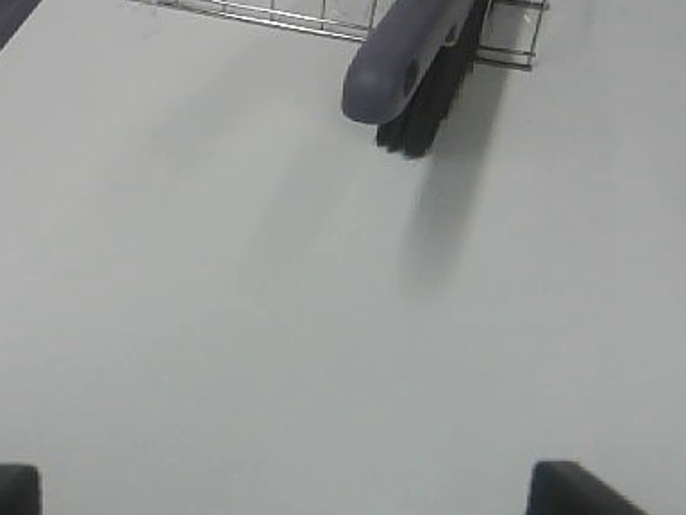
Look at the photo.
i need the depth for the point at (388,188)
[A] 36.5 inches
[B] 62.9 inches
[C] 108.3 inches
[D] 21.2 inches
D
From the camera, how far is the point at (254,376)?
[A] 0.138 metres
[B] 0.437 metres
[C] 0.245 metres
B
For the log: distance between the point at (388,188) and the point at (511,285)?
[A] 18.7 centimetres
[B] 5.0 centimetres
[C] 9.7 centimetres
C
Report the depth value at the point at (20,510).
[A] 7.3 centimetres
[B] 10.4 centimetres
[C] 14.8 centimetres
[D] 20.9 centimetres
B
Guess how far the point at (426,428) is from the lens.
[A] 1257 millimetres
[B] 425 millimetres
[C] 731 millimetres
B
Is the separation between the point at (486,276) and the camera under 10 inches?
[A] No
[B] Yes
A
